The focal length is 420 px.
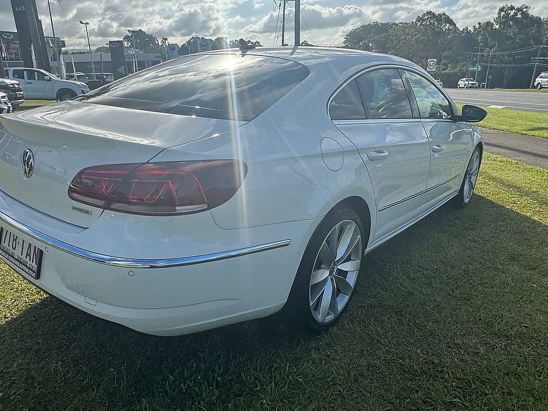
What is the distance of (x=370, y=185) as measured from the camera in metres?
2.53

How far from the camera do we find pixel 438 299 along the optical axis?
2829 millimetres

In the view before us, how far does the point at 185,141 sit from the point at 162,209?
1.02ft

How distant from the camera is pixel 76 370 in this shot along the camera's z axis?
6.82 ft

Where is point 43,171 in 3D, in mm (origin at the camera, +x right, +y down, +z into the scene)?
(-1034, -154, 1867)

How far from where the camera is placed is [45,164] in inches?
73.2

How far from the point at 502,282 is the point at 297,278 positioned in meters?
1.81

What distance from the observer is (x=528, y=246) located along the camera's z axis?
3.69 m

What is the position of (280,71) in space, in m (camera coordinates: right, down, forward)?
(0.04, -0.78, 2.45)

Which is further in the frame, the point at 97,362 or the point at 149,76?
the point at 149,76

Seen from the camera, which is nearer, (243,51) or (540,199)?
(243,51)

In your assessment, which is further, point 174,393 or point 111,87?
point 111,87

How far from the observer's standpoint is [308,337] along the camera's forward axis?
2374mm

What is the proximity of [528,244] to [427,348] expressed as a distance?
2.02 metres

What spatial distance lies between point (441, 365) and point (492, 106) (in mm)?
23381

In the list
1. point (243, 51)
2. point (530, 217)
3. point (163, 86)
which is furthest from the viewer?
point (530, 217)

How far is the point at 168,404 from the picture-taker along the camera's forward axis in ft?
6.21

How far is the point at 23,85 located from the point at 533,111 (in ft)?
73.2

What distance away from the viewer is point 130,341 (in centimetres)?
230

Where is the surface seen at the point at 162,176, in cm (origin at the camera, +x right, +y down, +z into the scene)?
(-43, -11, 162)

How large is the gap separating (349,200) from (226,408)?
1262 millimetres

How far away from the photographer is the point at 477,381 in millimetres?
2116

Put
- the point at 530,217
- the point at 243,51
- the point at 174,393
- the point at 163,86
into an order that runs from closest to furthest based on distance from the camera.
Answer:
the point at 174,393
the point at 163,86
the point at 243,51
the point at 530,217
